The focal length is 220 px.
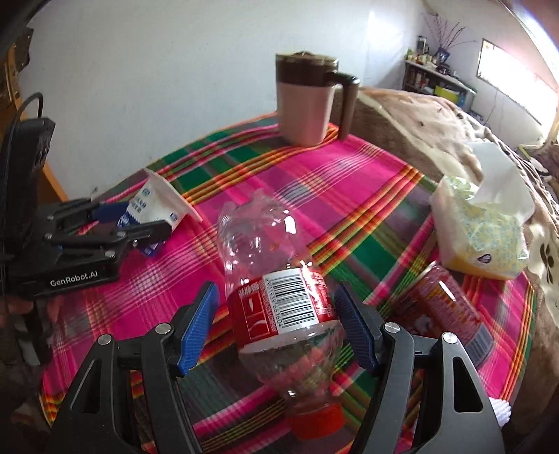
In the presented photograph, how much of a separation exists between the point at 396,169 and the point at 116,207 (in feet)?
1.120

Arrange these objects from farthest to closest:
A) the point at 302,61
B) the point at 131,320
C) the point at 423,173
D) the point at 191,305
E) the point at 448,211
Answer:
the point at 423,173 → the point at 302,61 → the point at 448,211 → the point at 131,320 → the point at 191,305

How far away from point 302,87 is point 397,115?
1.287 feet

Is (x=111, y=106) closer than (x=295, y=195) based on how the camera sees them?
No

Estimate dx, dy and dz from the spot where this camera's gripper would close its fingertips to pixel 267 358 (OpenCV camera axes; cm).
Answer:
(-0.4, 1.7, -4.8)

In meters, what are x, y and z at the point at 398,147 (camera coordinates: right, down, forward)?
(0.269, -0.183, 0.387)

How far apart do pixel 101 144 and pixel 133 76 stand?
36.8 cm

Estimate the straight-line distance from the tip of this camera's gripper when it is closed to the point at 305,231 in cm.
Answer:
8.2

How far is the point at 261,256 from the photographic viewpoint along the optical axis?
0.340 feet

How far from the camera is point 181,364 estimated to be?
0.060 meters

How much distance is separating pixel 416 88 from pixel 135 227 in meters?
2.452

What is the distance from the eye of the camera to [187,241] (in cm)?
19.2

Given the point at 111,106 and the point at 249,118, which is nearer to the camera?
the point at 111,106

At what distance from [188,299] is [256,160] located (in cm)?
19.0

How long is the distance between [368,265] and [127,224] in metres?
0.210

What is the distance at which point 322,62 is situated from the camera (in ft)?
0.649

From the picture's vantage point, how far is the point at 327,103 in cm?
23.7

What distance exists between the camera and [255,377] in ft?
0.399

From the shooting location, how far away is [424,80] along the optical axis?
4.350 feet

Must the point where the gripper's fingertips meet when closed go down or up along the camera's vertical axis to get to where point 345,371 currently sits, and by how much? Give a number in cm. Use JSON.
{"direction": "down", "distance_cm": 6.0}

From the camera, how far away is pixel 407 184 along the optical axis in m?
0.239

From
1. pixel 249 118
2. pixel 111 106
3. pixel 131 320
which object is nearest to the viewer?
pixel 131 320

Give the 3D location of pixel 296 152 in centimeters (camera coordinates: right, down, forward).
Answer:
(3.0, -10.9, 28.0)

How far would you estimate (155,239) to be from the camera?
15.0cm

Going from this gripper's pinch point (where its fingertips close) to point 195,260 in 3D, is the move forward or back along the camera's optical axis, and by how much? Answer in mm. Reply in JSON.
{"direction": "forward", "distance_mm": 51}

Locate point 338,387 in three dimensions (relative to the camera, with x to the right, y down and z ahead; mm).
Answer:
(44, 106, 115)

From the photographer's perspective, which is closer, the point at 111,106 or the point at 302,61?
the point at 302,61
